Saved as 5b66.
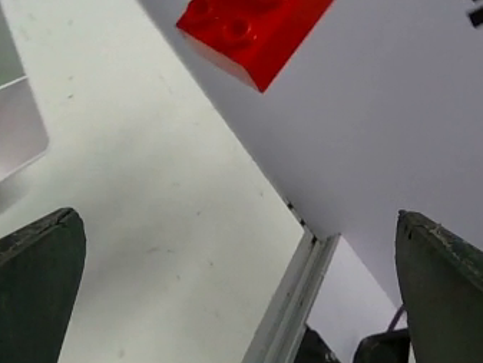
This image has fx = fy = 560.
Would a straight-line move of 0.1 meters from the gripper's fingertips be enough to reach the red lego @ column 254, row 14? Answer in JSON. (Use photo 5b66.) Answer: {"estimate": true}
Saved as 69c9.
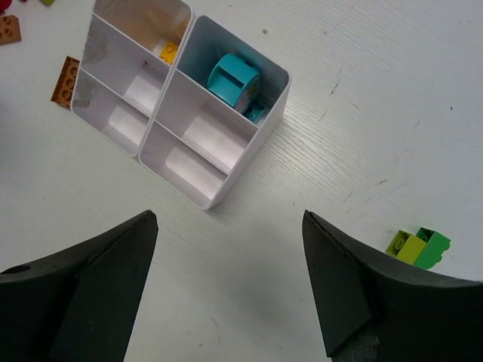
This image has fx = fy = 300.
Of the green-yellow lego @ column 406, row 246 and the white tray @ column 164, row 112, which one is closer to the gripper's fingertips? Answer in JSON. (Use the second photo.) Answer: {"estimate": "white tray"}
